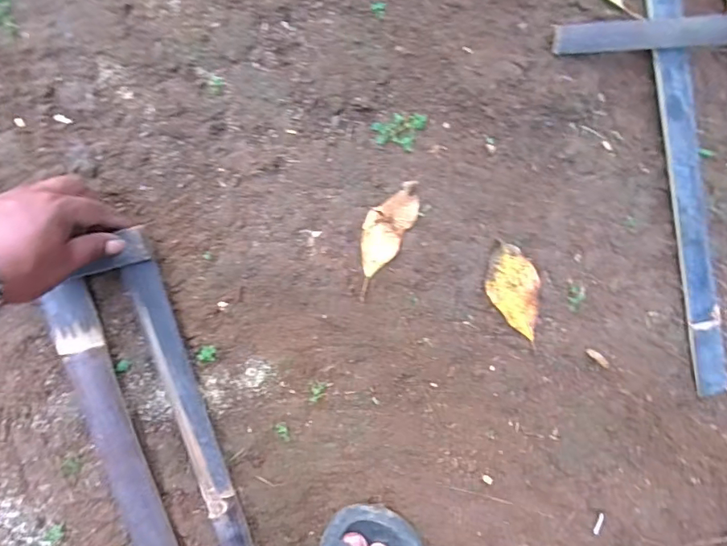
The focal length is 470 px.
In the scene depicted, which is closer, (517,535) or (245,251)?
(245,251)

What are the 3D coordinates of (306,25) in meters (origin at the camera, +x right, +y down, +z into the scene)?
(-0.052, -0.227, 0.431)

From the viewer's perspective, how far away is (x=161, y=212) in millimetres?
458

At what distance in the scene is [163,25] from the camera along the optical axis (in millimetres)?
416

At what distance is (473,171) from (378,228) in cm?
11.0

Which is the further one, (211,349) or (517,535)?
(517,535)

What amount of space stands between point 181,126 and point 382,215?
0.20 meters

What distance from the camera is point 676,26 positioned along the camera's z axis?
42.5cm

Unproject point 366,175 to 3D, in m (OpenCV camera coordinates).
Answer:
(0.003, -0.096, 0.458)

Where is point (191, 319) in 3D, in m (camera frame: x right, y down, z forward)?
(-0.170, 0.046, 0.465)

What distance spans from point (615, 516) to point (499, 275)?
0.32m

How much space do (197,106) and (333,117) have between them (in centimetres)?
12.5

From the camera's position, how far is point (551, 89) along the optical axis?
1.454 ft

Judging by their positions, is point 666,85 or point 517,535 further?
point 517,535

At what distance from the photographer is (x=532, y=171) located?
46.6cm

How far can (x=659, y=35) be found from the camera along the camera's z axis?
424mm

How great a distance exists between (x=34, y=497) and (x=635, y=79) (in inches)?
28.84

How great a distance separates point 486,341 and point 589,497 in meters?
0.22

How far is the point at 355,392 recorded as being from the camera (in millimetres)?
487

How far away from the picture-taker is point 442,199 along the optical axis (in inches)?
18.25

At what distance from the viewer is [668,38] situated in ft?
1.39
